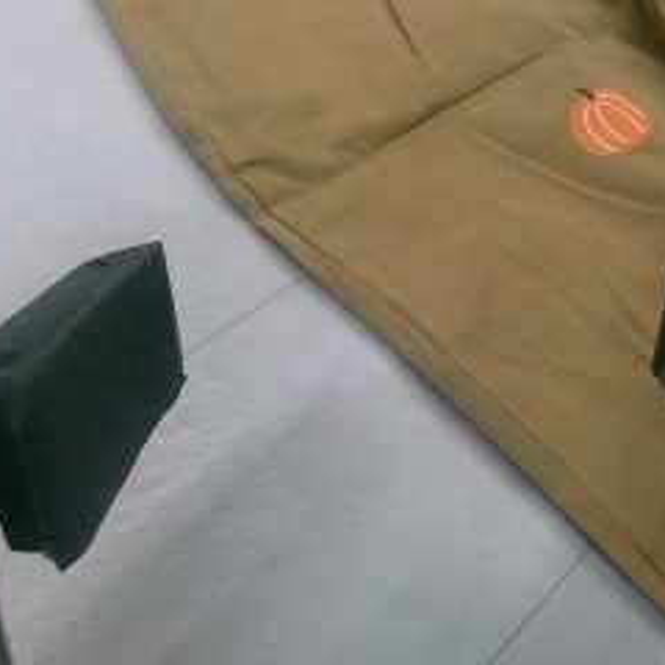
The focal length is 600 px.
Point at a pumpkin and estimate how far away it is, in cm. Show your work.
Position in the image: (610, 126)
Edge pixels: (572, 121), (649, 121)
Span in pixels = 649 - 572 = 77 px
Physical span: about 2.4 cm
Distance = focal length * physical span / span in pixels = 600 * 2.4 / 77 = 18.7 cm
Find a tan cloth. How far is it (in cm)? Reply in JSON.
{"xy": [486, 195], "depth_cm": 16.5}
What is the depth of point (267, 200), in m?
0.16
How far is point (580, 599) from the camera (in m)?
0.12
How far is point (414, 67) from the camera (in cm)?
18.2
